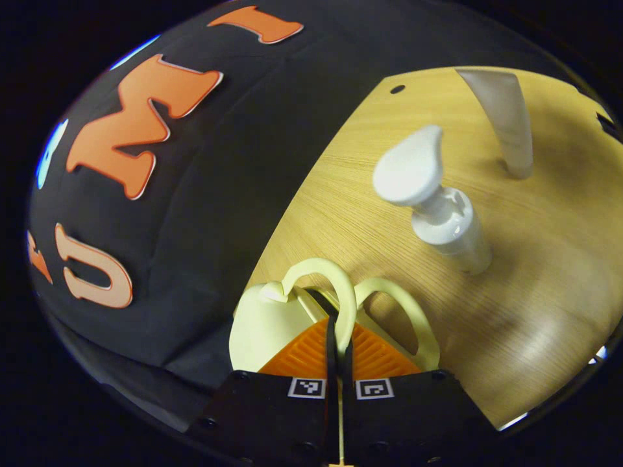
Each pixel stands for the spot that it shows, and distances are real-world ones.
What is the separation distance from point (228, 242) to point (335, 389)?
0.496 meters

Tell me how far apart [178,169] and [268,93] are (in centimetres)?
24.9

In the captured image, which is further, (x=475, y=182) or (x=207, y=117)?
(x=207, y=117)

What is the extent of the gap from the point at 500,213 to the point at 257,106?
0.437m

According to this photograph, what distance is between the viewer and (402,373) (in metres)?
0.070

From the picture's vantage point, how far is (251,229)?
0.512 m

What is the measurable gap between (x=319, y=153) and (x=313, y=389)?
475 mm

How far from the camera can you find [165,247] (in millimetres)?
439

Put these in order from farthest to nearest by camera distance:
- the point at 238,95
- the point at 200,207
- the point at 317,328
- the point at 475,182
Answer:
the point at 200,207 → the point at 238,95 → the point at 475,182 → the point at 317,328

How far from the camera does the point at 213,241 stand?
485mm

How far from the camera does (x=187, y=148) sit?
329 mm

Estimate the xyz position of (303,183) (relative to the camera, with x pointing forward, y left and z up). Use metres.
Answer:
(0.488, 0.021, 0.137)

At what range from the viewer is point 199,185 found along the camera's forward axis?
389 millimetres

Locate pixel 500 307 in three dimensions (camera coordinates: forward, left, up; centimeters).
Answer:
(12.1, -17.4, -8.0)

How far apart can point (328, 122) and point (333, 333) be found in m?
0.447

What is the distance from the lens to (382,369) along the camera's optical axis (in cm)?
7.6

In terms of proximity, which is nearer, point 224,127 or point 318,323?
point 318,323

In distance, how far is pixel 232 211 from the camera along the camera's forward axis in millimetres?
458

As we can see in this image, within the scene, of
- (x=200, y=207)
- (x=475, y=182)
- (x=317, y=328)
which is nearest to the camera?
(x=317, y=328)

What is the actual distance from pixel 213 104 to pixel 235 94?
4.7cm

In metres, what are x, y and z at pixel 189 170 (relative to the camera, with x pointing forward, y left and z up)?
(0.360, 0.256, 0.147)

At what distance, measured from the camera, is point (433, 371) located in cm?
5.9
